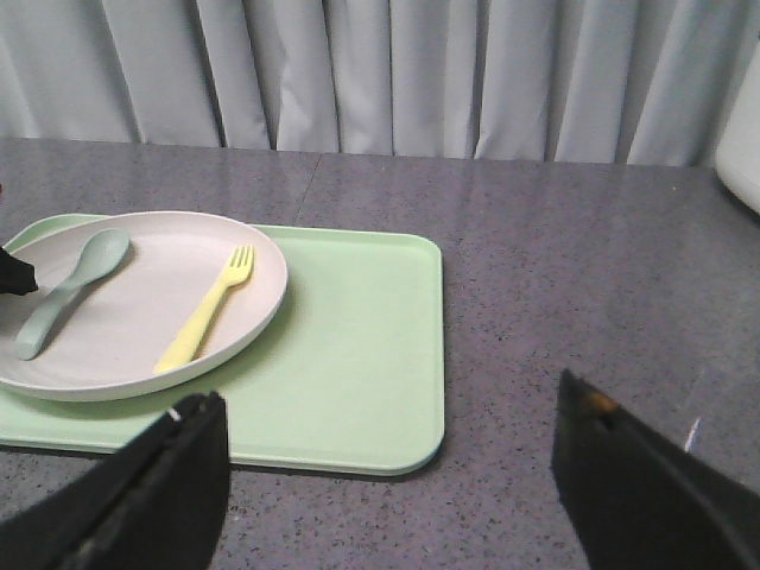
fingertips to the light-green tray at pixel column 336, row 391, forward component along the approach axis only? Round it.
About 23 centimeters
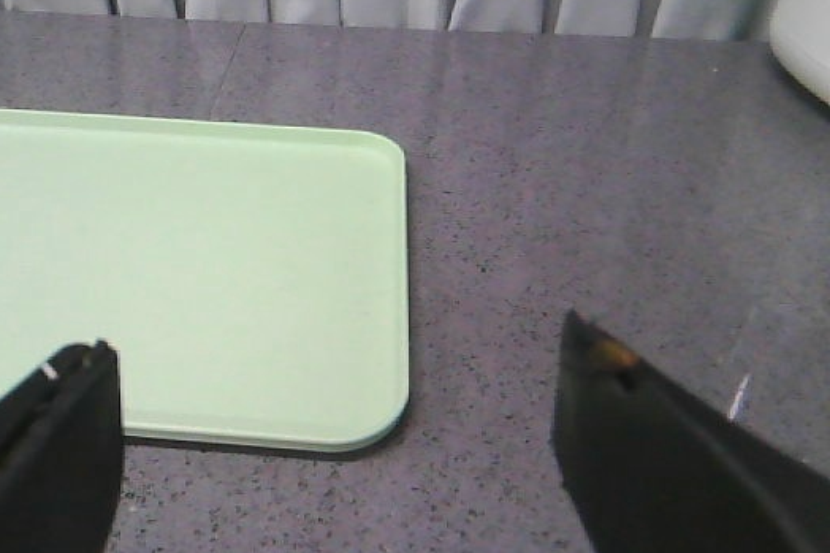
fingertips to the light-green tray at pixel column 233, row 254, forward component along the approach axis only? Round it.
About 30 centimeters
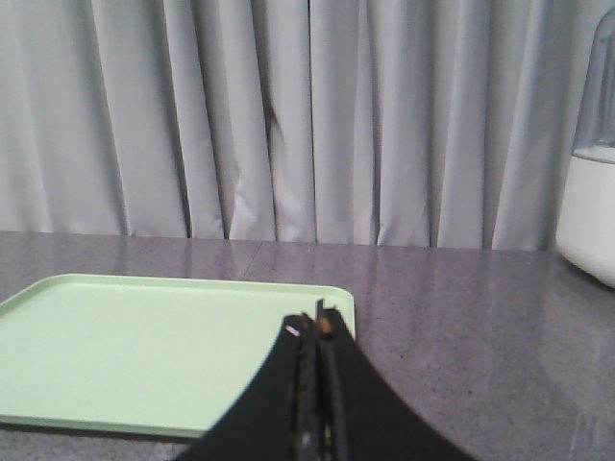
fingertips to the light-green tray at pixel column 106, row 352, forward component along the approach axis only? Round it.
About 26 centimeters
